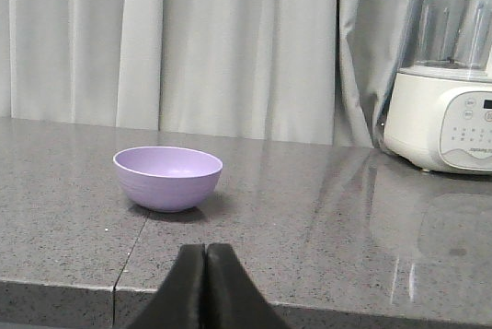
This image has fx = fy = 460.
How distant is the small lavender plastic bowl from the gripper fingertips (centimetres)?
About 38.5 cm

